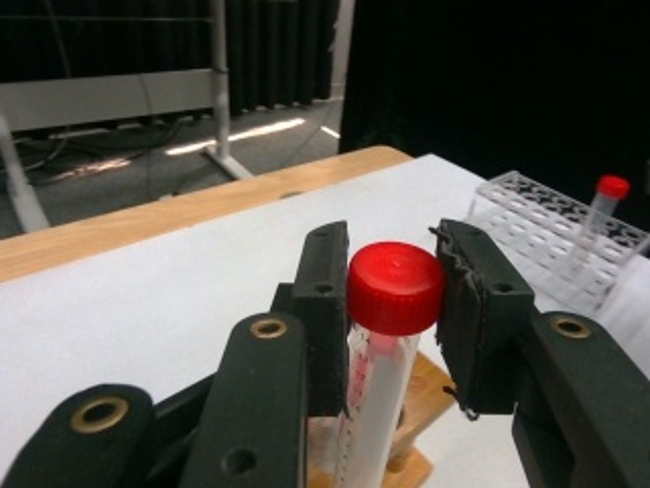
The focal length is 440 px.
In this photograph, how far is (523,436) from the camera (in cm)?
7.0

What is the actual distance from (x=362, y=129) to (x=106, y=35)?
1.12 m

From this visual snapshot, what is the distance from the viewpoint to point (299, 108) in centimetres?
263.8

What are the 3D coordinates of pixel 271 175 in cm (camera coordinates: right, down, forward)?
(-7.4, -9.4, 61.9)

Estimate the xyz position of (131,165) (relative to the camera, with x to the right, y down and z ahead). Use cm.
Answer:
(-79.6, -32.2, 186.4)

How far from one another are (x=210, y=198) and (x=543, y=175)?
0.90 metres

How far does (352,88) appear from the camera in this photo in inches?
61.44

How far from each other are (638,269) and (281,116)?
2240 mm

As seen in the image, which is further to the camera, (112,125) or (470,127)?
(112,125)

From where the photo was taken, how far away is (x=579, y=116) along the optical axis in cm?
97.0

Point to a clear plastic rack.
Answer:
(559, 232)

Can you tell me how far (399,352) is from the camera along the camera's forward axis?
9.3cm

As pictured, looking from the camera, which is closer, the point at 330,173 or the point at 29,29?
the point at 330,173

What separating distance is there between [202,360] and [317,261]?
0.27 m

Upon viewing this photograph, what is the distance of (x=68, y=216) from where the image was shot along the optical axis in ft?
5.03

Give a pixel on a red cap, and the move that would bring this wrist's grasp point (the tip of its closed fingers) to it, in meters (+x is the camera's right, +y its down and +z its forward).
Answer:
[393, 291], offset (-0.003, 0.002, -0.028)

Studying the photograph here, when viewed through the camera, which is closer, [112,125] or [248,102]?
[112,125]

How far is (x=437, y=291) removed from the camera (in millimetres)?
88

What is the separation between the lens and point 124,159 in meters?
1.90
